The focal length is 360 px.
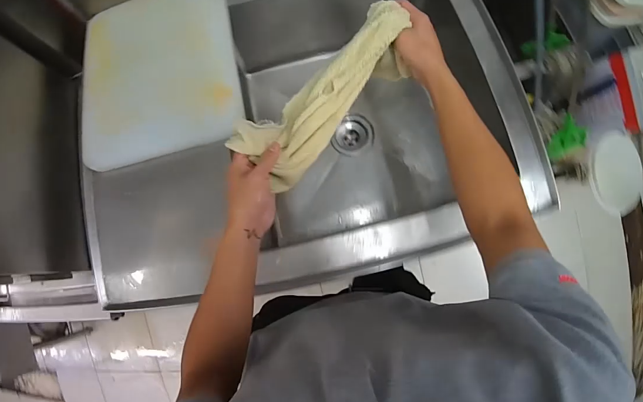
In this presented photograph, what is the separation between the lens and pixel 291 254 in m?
0.590

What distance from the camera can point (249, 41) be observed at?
98.9 centimetres

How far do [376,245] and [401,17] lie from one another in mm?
359

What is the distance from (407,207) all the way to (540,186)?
37.1 cm

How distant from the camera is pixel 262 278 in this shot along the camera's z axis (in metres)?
0.606

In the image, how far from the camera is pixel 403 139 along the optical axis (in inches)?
36.75

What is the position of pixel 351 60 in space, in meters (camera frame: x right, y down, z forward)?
(0.043, -0.191, 0.466)

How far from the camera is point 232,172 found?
460 millimetres

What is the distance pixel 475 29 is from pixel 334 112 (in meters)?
0.403

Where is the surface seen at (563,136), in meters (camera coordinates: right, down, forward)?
(0.747, -0.173, 0.913)

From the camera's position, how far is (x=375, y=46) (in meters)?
0.451

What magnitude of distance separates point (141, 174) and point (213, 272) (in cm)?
36.7

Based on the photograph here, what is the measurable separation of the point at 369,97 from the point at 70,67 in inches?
30.87

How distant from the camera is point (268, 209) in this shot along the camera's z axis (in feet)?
1.552

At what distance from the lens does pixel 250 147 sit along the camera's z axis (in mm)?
482

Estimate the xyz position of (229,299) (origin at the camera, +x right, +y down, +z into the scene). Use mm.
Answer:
(-110, 122, 422)

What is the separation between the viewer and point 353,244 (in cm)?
59.5

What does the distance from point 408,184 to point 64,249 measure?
840mm
